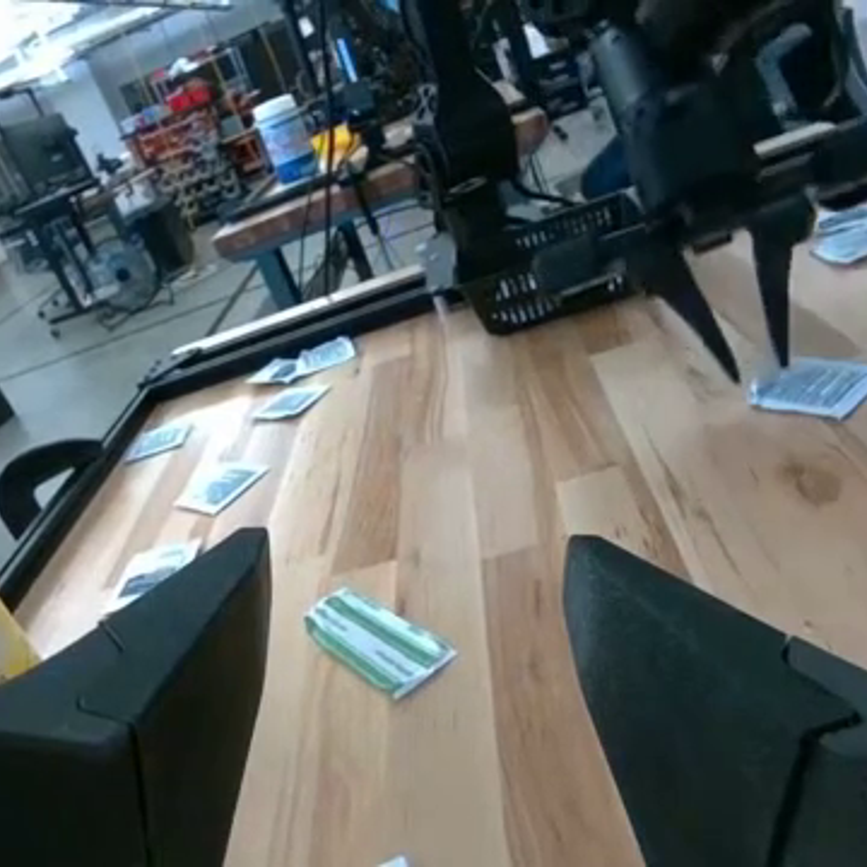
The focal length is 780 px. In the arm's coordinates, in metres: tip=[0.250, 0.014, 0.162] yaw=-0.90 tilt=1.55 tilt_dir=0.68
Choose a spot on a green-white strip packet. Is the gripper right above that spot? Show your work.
Green-white strip packet: pixel (381, 646)
Where the gripper would land: below the picture
Error right in the picture ≈ -0.062 m
Error up in the picture ≈ 0.207 m
Picture right, in the arm's axes = (cos(yaw), sin(yaw)) = (cos(-0.90), sin(-0.90)) = (0.622, -0.783)
Picture up, in the arm's axes = (-sin(yaw), cos(yaw)) = (0.783, 0.622)
Move = error right * picture right + error up * picture up = -0.062 * (0.622, -0.783) + 0.207 * (0.783, 0.622) = (0.124, 0.177) m
New position = tip + move = (0.250, 0.014) + (0.124, 0.177) = (0.374, 0.191) m
Distance to move = sqrt(0.124^2 + 0.177^2) = 0.216 m
Lined up (within 0.02 m)? 0.216 >= 0.02, so no
